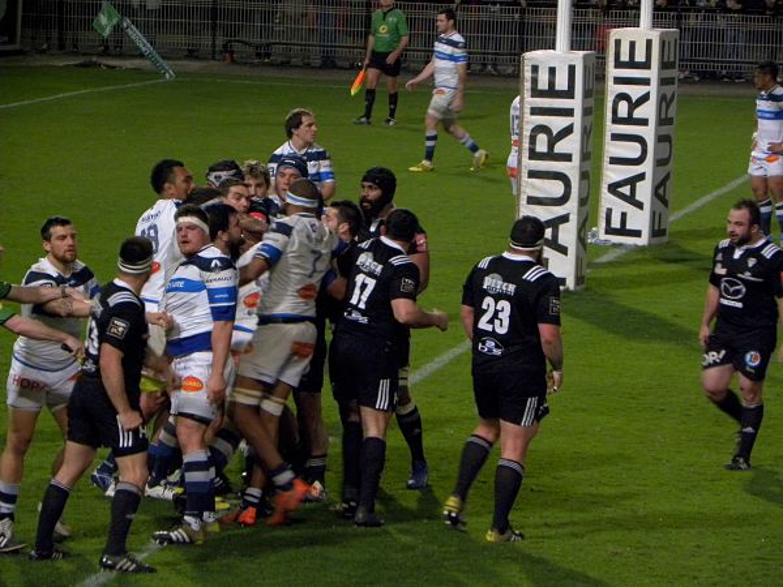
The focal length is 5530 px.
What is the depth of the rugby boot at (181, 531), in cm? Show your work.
Endpoints: (152, 535), (205, 533)
Actual size: about 29.8 cm
Apparent size = sqrt((205 - 152)^2 + (535 - 533)^2) = 53 px
Distance from the camera = focal length * actual size / apparent size = 5530 * 29.8 / 53 = 3109.3 cm
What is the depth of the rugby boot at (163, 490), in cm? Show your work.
Endpoints: (146, 486), (176, 491)
Actual size: about 18.4 cm
Apparent size = sqrt((176 - 146)^2 + (491 - 486)^2) = 30 px
Distance from the camera = focal length * actual size / apparent size = 5530 * 18.4 / 30 = 3391.7 cm
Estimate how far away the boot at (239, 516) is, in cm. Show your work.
Endpoints: (221, 517), (257, 517)
Actual size: about 21.4 cm
Apparent size = 257 - 221 = 36 px
Distance from the camera = focal length * actual size / apparent size = 5530 * 21.4 / 36 = 3287.3 cm
